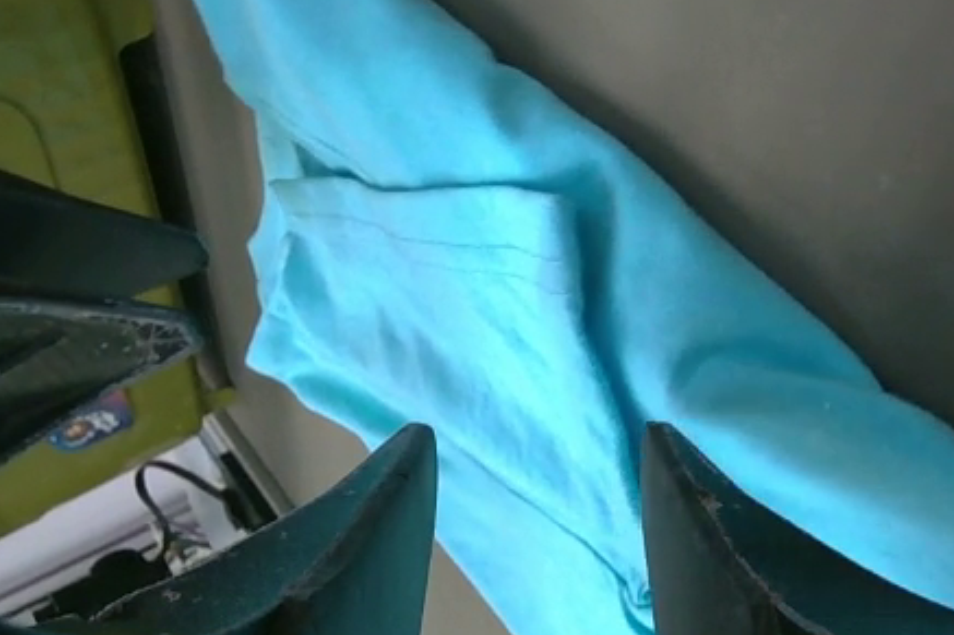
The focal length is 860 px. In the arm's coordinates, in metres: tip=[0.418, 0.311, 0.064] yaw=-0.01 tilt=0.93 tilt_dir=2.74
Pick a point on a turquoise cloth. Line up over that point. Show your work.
Turquoise cloth: at (479, 271)
Going straight down, the gripper lands at: (644, 383)
Offset right in the image ≈ -0.053 m
Offset up in the image ≈ 0.001 m
Image right, in the arm's axes = (cos(yaw), sin(yaw)) = (cos(-0.01), sin(-0.01)) = (1.000, -0.010)
Image up, in the arm's axes = (-sin(yaw), cos(yaw)) = (0.010, 1.000)
Move = offset right × image right + offset up × image up = -0.053 × (1.000, -0.010) + 0.001 × (0.010, 1.000) = (-0.053, 0.002) m
Target = tip + move = (0.418, 0.311) + (-0.053, 0.002) = (0.365, 0.313) m
Length of the move = √((-0.053)² + 0.002²) = 0.053 m
Already lined up (within 0.02 m)? 0.053 ≥ 0.02, so no
